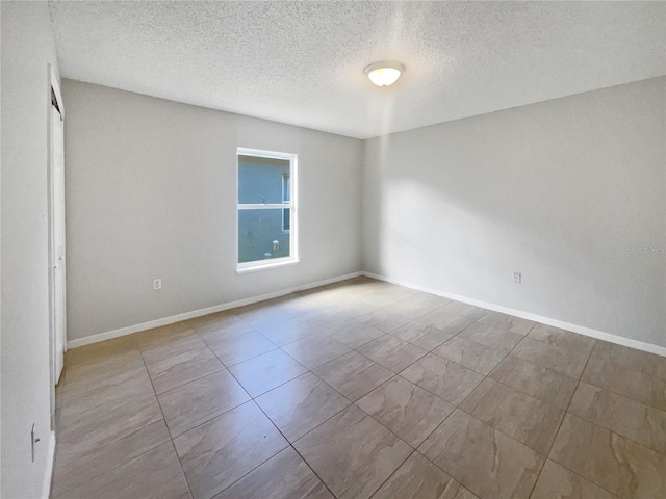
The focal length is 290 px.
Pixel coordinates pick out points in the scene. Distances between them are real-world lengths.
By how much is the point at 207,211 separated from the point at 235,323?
137 cm

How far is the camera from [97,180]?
108 inches

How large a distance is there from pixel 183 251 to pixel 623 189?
451 cm

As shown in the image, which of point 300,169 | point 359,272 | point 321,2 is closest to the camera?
point 321,2

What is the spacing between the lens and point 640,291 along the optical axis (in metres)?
2.69

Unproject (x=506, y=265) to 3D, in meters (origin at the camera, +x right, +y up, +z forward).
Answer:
(2.11, -0.20, 3.54)

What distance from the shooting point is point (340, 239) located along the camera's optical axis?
5.04m

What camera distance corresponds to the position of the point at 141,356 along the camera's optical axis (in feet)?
8.46

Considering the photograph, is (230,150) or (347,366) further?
(230,150)

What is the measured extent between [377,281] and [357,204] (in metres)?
1.42

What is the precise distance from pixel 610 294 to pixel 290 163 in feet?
13.4

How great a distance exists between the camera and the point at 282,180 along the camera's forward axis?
455 cm

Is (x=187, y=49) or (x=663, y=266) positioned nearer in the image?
(x=187, y=49)

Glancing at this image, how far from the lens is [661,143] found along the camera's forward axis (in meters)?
2.51

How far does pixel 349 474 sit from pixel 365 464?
107 mm

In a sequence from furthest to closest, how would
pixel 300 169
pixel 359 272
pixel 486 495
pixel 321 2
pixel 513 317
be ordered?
pixel 359 272 → pixel 300 169 → pixel 513 317 → pixel 321 2 → pixel 486 495

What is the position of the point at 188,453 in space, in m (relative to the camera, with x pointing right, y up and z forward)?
(-0.78, -1.11, 1.58)

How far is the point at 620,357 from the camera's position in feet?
8.49

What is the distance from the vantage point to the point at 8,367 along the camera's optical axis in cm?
93

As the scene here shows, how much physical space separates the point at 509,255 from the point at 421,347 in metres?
1.72

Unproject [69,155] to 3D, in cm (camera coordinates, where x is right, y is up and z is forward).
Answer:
(-237, 84, 261)

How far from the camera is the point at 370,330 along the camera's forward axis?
312cm

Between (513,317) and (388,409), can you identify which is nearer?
(388,409)
